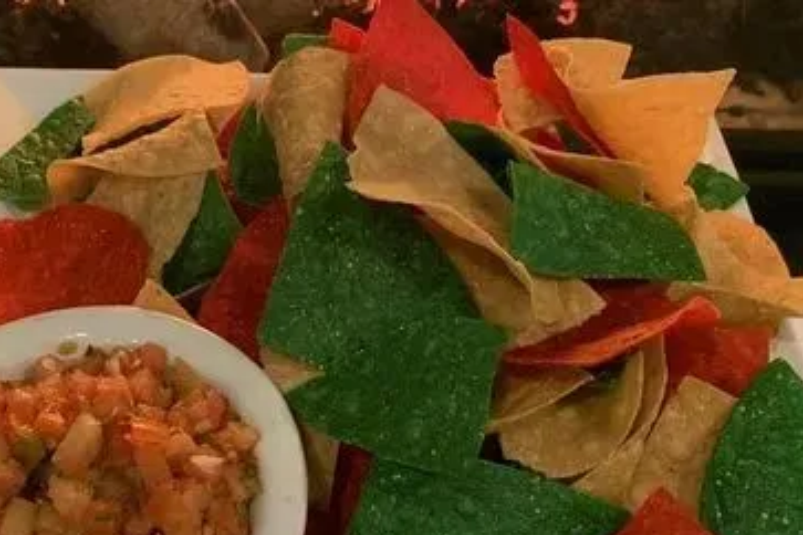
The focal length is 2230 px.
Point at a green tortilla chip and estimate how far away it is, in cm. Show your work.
Position in the image: (379, 328)
Opposite edges: (308, 182), (452, 469)
Size in pixels = √((452 − 308)² + (469 − 182)²) = 321 px
True size ≈ 7.4 cm
Distance from the camera = focal length × true size ÷ size in pixels = 2230 × 7.4 ÷ 321 = 51.4 cm
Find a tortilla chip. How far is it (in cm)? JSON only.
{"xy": [797, 505], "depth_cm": 51.2}
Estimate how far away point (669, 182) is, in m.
0.545
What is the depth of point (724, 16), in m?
0.752
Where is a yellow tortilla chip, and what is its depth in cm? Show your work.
Position in the image: (461, 217)
Opposite edges: (368, 107), (562, 330)
Size in pixels = √((562 − 368)² + (330 − 107)²) = 296 px
True size ≈ 6.9 cm
Distance from the camera = focal length × true size ÷ size in pixels = 2230 × 6.9 ÷ 296 = 52.0 cm
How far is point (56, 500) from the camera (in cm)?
48.8
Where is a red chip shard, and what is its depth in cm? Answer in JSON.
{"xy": [43, 266], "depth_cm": 56.8}
